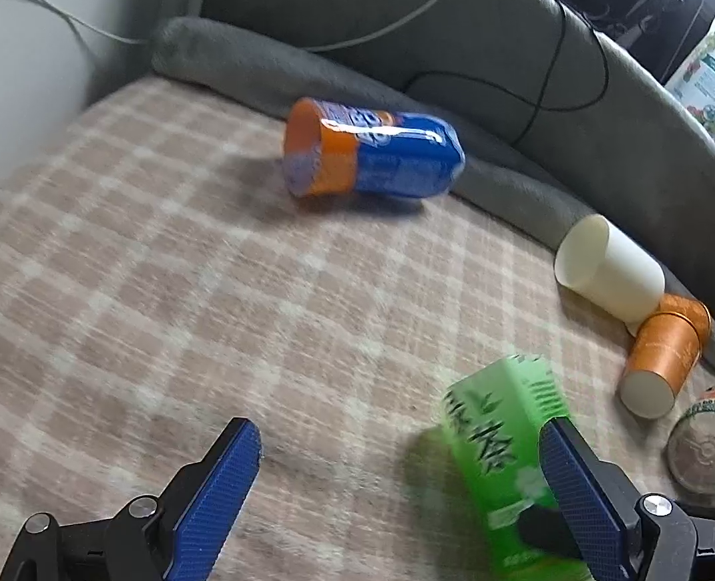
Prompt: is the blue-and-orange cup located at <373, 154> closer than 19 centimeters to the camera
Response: nope

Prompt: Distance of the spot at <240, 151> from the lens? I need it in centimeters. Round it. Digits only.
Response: 28

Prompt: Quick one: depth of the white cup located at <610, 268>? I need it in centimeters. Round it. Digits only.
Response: 30

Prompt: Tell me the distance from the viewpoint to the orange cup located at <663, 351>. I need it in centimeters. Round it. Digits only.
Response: 27

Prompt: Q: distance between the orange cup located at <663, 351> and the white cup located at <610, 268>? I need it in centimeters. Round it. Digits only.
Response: 8

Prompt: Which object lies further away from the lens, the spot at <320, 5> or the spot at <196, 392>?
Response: spot at <320, 5>

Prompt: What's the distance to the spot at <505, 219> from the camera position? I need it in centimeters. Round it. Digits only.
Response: 36

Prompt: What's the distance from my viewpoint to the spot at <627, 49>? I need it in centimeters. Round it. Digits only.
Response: 33

